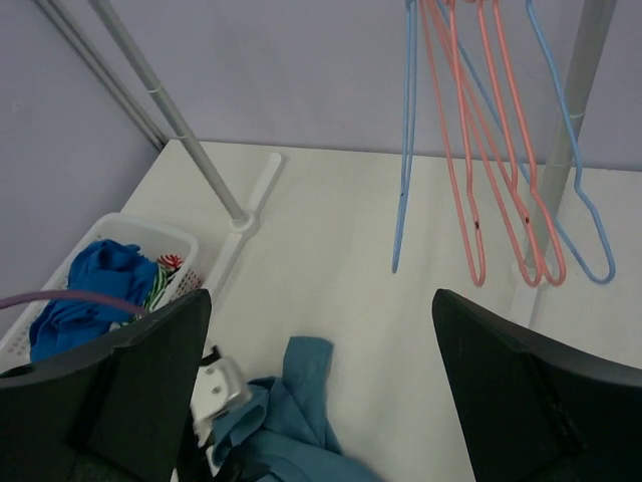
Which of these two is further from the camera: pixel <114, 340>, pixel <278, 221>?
Pixel <278, 221> is more distant.

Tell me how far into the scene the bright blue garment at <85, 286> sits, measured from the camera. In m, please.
I'd say 0.60 metres.

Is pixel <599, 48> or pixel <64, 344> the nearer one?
Pixel <599, 48> is nearer the lens.

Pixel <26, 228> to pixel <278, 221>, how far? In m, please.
roughly 0.51 metres

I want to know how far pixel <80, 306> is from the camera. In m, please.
Roughly 0.60 metres.

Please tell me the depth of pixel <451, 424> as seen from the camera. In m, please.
That's 0.52 metres.

